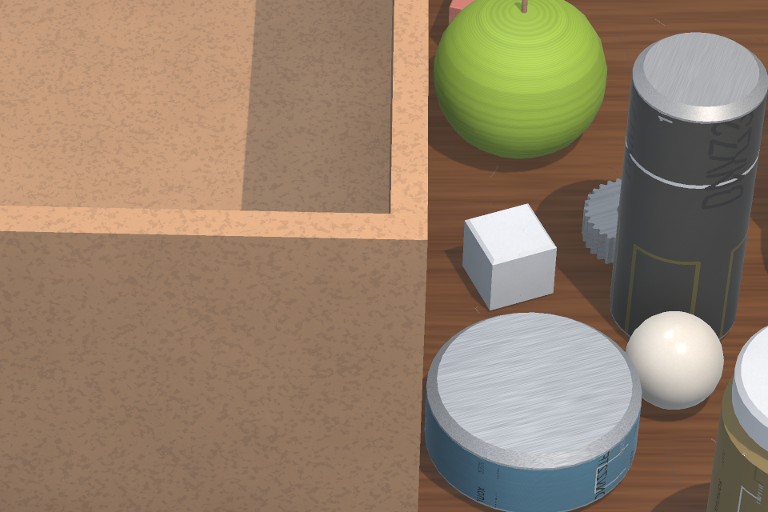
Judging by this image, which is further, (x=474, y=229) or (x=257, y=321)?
(x=474, y=229)

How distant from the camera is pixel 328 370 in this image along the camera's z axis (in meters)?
1.04

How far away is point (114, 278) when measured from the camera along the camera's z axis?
3.322 ft

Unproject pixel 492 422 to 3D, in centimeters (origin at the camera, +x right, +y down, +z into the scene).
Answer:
(4.2, 6.5, 112.0)

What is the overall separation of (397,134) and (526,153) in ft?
0.75

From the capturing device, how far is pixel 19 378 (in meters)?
1.05

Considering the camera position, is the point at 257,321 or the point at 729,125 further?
the point at 729,125

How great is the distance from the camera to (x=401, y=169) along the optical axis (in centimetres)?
102.4

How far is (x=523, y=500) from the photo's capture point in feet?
3.68

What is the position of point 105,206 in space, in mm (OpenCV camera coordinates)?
(-121, -22, 1253)

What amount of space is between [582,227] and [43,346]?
0.995 feet

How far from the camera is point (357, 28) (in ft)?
4.41

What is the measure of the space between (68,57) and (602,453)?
13.90 inches

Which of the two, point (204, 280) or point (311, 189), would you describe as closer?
point (204, 280)

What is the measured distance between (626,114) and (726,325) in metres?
0.15

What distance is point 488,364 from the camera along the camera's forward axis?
1.14 metres

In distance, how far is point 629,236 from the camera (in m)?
1.17
